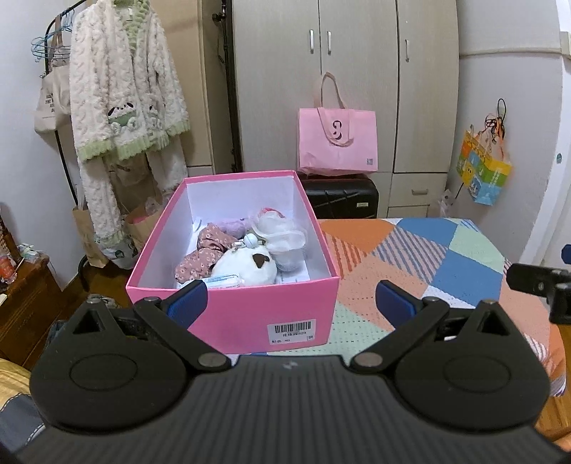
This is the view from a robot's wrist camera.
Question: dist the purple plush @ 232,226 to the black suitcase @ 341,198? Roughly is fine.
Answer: I'd say 0.66 meters.

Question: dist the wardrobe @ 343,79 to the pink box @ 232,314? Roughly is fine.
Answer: I'd say 1.05 meters.

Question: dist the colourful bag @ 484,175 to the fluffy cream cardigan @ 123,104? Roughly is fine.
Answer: I'd say 1.31 meters.

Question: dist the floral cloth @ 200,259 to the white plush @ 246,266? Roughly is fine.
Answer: I'd say 0.06 meters.

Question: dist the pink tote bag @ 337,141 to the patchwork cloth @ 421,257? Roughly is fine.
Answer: I'd say 0.70 meters.

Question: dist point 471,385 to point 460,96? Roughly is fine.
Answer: I'd say 1.44 meters.

